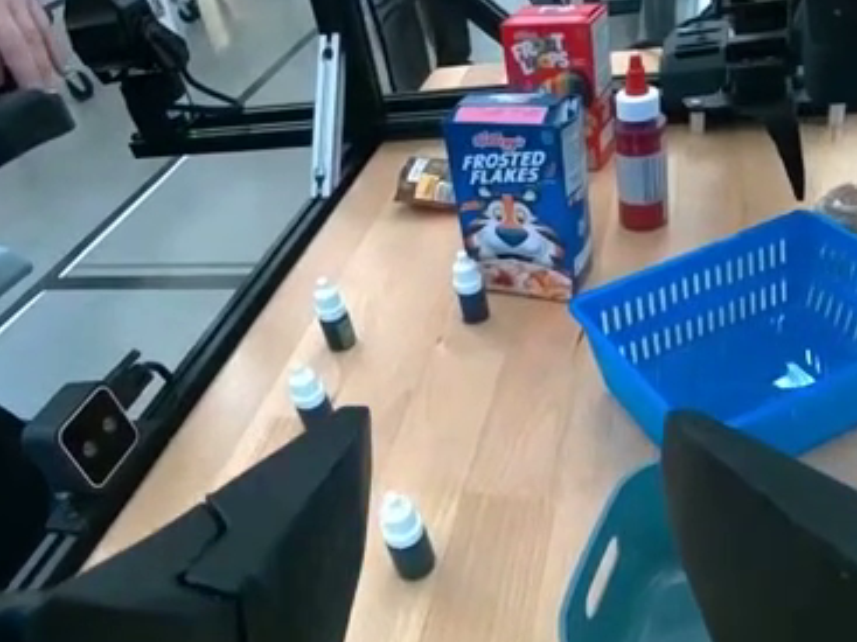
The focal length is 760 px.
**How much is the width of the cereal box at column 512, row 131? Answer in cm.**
7.9

